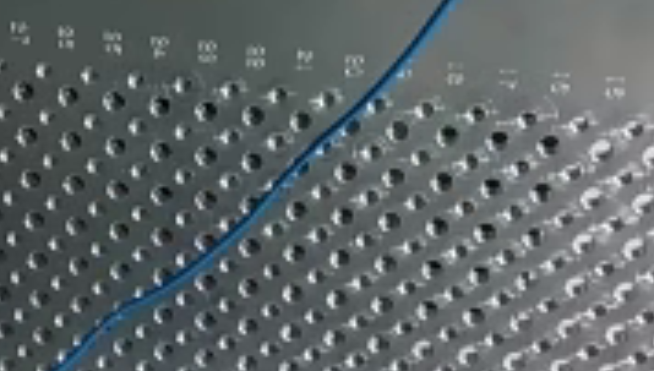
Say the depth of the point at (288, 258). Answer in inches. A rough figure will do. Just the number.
19
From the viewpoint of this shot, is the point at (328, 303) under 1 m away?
yes
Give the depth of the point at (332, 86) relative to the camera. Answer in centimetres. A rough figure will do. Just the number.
45
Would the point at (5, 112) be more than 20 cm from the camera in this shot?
yes
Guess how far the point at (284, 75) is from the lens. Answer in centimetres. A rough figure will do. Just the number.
45
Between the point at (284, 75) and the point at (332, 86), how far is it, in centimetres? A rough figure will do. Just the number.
2
